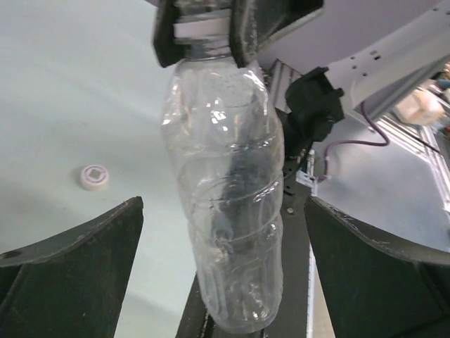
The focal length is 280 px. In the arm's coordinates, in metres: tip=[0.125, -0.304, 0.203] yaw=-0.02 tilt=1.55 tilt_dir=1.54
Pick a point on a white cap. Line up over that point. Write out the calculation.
White cap: pixel (94, 175)
Where the gripper would land: (224, 203)
Offset right in the image ≈ -0.089 m
Offset up in the image ≈ 0.117 m
Image right, in the arm's axes = (cos(yaw), sin(yaw)) = (cos(-0.02), sin(-0.02)) = (1.000, -0.020)
Image up, in the arm's axes = (-sin(yaw), cos(yaw)) = (0.020, 1.000)
Move = offset right * image right + offset up * image up = -0.089 * (1.000, -0.020) + 0.117 * (0.020, 1.000) = (-0.087, 0.119) m
Target = tip + move = (0.125, -0.304) + (-0.087, 0.119) = (0.038, -0.185) m
Distance to move = sqrt((-0.087)^2 + 0.119^2) = 0.147 m
Already lined up (within 0.02 m)? 0.147 >= 0.02, so no
